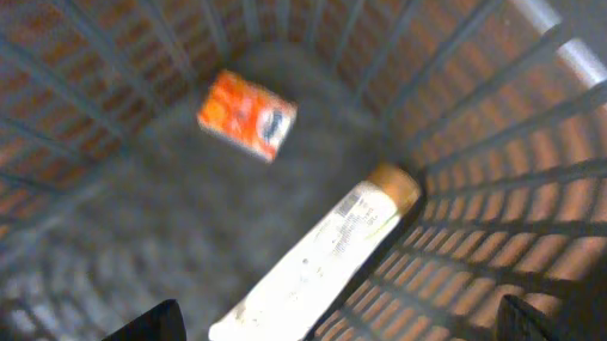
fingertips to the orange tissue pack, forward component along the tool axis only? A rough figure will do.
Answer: 26 cm.
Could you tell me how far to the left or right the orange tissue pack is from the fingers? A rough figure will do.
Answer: Left 9 cm.
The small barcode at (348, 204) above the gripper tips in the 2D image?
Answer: Yes.
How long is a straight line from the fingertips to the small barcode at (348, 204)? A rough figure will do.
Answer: 24 cm.
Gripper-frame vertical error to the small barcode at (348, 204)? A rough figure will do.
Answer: Down 9 cm.
